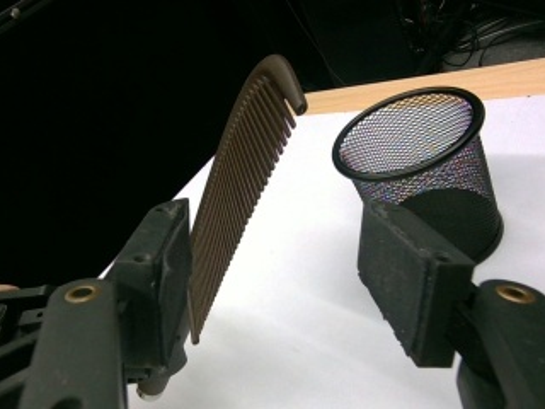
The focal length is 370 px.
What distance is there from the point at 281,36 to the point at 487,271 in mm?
1398

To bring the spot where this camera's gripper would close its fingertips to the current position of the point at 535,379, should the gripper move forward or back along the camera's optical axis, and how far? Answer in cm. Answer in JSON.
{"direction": "back", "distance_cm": 6.2}

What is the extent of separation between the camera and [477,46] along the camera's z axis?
65.30 inches

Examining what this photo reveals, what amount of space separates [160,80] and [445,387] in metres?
1.305

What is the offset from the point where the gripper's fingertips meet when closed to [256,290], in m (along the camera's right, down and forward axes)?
(-0.015, 0.072, 0.223)

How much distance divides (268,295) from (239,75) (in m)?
1.370

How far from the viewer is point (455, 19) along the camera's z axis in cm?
172.7

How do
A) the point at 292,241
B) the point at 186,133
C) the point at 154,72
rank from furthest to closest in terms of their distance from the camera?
the point at 186,133, the point at 154,72, the point at 292,241

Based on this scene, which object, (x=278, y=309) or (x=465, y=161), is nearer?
(x=465, y=161)

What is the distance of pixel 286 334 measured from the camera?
0.286m

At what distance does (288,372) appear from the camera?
10.34 inches

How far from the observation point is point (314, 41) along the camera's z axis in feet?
5.010

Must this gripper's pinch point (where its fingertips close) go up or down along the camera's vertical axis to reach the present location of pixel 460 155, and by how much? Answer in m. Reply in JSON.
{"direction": "up", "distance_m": 0.033}

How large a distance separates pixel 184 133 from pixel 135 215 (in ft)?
1.181

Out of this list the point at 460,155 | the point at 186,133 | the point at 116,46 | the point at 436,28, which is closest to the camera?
the point at 460,155

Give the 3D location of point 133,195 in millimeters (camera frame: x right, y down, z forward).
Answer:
(-494, -33, 1282)

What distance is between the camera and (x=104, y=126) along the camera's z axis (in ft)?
3.837

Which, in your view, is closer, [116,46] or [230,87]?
[116,46]

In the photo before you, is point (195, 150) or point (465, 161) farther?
point (195, 150)

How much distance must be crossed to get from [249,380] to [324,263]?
4.41 inches

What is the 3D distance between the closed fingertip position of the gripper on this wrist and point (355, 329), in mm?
180

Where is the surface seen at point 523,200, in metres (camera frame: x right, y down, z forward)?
(0.177, -0.003, 0.274)

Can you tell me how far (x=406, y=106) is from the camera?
0.264 meters

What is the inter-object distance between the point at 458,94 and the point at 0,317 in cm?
29.6

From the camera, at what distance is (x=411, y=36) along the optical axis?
1561mm

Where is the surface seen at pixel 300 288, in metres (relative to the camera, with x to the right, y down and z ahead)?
(0.023, 0.071, 0.313)

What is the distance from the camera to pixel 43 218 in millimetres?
1084
